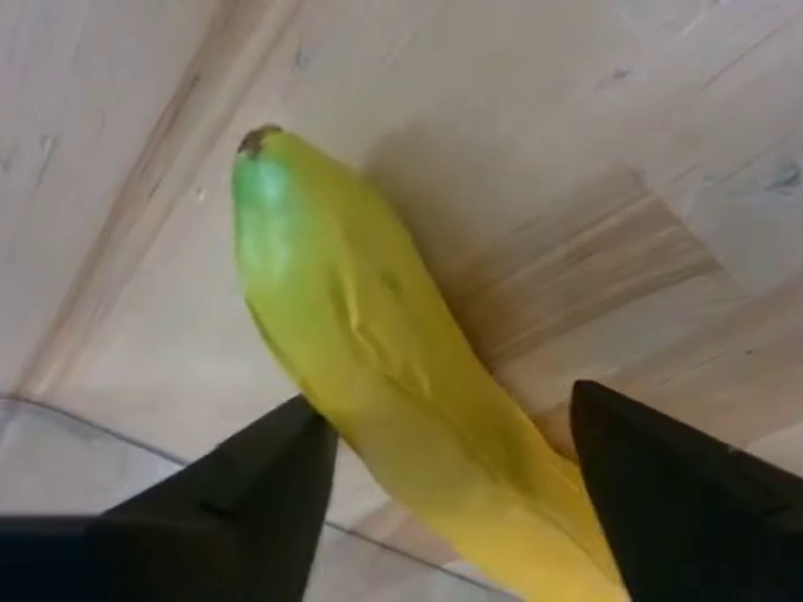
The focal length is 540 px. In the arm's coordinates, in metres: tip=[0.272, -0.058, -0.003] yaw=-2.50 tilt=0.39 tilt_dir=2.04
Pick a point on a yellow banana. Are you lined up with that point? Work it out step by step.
Yellow banana: at (372, 350)
Where the gripper would land: (459, 400)
Offset right in the image ~ -0.016 m
Offset up in the image ~ 0.024 m
Image right, in the arm's axes = (cos(yaw), sin(yaw)) = (cos(-2.50), sin(-2.50)) = (-0.801, -0.598)
Image up, in the arm's axes = (-sin(yaw), cos(yaw)) = (0.598, -0.801)
Move = offset right * image right + offset up * image up = -0.016 * (-0.801, -0.598) + 0.024 * (0.598, -0.801) = (0.027, -0.010) m
Target = tip + move = (0.272, -0.058) + (0.027, -0.010) = (0.299, -0.068) m
Distance to move = sqrt(0.027**2 + (-0.010)**2) = 0.029 m
Lined up (within 0.02 m)? 0.029 >= 0.02, so no
